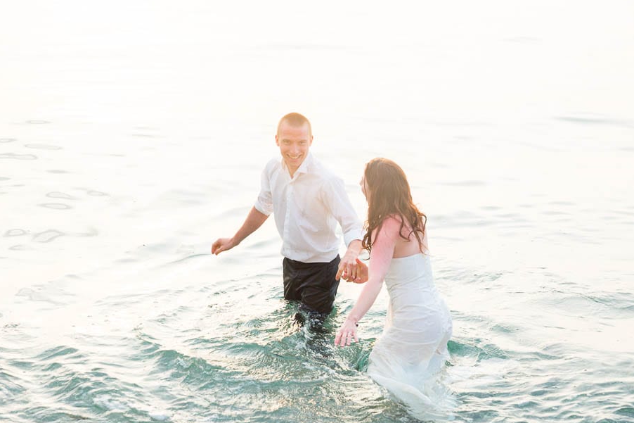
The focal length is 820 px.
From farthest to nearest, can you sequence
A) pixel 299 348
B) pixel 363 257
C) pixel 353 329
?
1. pixel 363 257
2. pixel 299 348
3. pixel 353 329

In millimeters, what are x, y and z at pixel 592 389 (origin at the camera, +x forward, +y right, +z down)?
(6441, 2144, 1382)

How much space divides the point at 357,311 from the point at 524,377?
180 cm

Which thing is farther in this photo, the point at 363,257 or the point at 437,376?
the point at 363,257

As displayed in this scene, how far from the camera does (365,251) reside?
768cm

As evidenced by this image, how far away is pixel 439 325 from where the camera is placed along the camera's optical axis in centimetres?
590

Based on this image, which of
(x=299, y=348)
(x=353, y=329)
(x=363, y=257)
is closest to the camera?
(x=353, y=329)

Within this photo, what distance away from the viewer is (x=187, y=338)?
730 cm

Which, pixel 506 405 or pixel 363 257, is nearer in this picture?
pixel 506 405

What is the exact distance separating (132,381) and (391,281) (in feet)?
7.27

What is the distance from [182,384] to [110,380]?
0.57 metres

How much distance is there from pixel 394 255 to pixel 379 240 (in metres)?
0.21

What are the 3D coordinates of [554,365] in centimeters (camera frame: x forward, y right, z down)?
(687, 197, 128)

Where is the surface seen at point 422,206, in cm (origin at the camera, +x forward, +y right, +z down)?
(1156, 148, -7)

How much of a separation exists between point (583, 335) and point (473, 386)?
5.19 feet

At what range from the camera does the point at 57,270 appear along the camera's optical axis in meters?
9.12

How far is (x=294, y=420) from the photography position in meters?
5.93

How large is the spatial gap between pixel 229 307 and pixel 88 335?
141 centimetres

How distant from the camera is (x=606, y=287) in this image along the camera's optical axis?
857 centimetres

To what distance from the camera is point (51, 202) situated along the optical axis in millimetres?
11473

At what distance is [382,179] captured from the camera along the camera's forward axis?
586cm

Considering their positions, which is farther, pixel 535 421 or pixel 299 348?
pixel 299 348

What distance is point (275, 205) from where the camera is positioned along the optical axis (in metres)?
7.18
